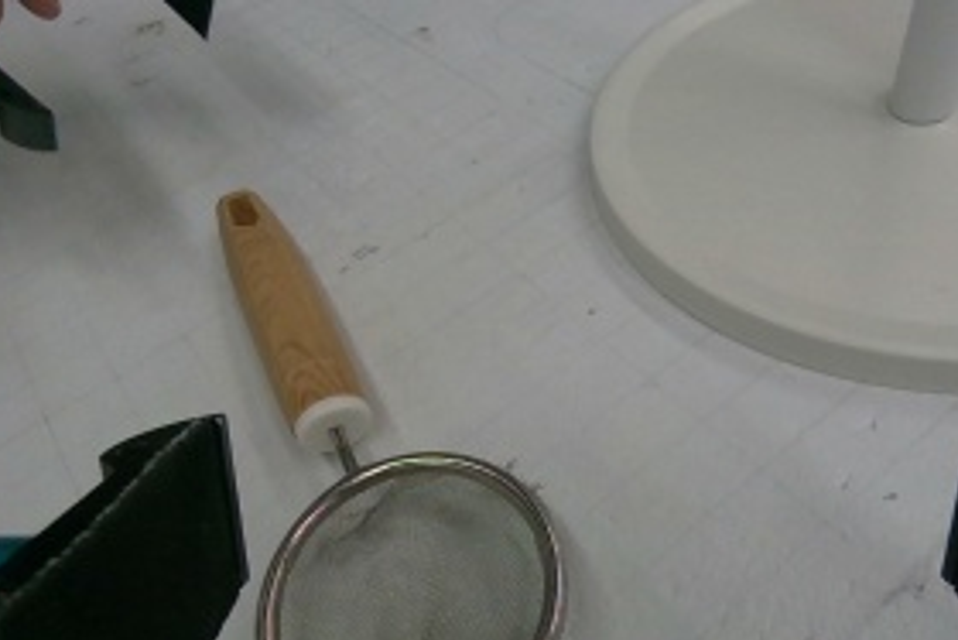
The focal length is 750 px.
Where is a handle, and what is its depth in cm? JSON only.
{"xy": [278, 289], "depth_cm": 21.8}
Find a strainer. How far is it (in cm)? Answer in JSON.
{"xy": [408, 614], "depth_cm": 17.2}
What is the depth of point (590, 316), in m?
0.218
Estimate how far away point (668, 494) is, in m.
0.180
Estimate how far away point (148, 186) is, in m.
0.298
